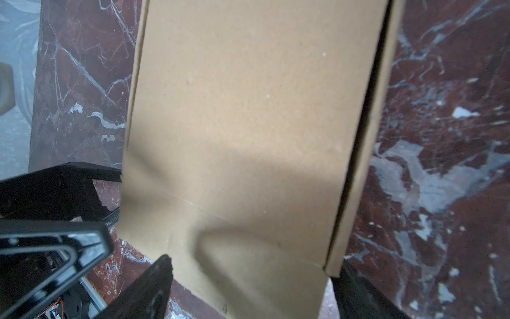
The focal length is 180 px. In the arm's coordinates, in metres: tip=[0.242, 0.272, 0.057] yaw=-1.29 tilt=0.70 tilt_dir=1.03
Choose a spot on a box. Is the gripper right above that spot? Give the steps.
Box: at (248, 110)
Going straight down, the gripper lands at: (246, 263)
Offset right in the picture ≈ 0.005 m
Offset up in the picture ≈ 0.072 m
Picture right, in the arm's axes = (cos(yaw), sin(yaw)) = (cos(-1.29), sin(-1.29)) = (0.277, -0.961)
Picture up, in the arm's axes = (-sin(yaw), cos(yaw)) = (0.961, 0.277)
Move = offset right · picture right + offset up · picture up = 0.005 · (0.277, -0.961) + 0.072 · (0.961, 0.277) = (0.071, 0.015) m
Target = tip + move = (0.242, 0.272) + (0.071, 0.015) = (0.313, 0.287) m
Length of the move = √(0.071² + 0.015²) = 0.073 m
Lined up (within 0.02 m)? 0.073 ≥ 0.02, so no
